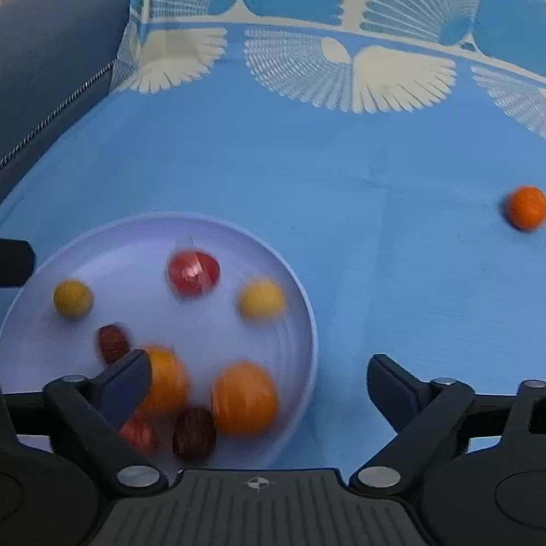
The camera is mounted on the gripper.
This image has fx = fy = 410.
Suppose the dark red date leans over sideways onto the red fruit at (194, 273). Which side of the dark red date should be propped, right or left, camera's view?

Right.

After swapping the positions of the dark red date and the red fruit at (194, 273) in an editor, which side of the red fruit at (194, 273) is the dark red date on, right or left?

Right.

